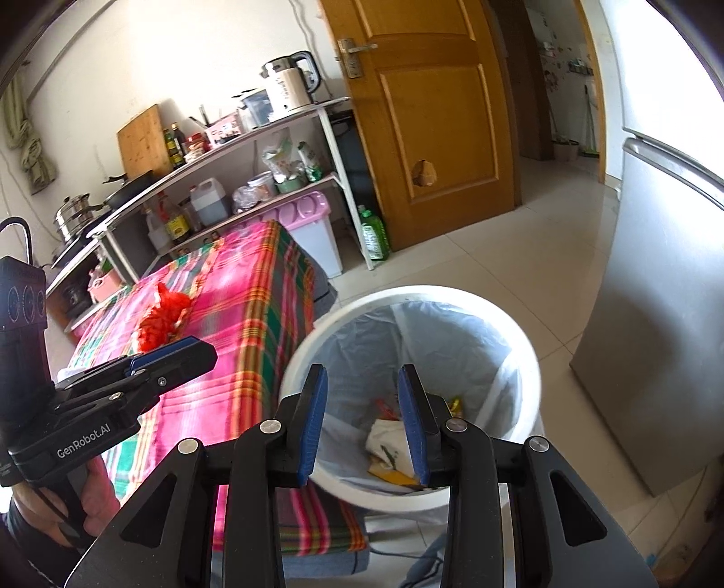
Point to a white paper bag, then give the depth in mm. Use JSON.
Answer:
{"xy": [389, 441], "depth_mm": 339}

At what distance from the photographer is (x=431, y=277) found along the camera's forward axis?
109.6 centimetres

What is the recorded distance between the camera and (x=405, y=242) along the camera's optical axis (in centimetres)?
127.5

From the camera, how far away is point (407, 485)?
273 mm

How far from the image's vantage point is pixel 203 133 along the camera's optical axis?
102.9 centimetres

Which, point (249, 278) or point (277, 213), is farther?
point (277, 213)

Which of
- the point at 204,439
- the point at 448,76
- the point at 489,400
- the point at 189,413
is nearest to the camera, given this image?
the point at 204,439

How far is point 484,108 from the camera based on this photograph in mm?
965

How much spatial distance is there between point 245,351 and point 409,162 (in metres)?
1.078

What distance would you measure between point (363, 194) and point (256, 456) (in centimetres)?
124.5

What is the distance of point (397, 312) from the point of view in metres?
0.339

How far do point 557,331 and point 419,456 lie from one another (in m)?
0.905

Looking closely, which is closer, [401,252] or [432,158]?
[432,158]

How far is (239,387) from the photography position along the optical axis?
224 mm

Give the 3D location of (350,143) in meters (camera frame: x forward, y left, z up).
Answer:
(1.084, 0.041, 0.709)

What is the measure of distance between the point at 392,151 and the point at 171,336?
1.046m

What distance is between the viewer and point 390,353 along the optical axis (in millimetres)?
369

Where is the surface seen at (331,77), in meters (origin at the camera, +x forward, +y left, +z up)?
(1.028, 0.143, 1.117)
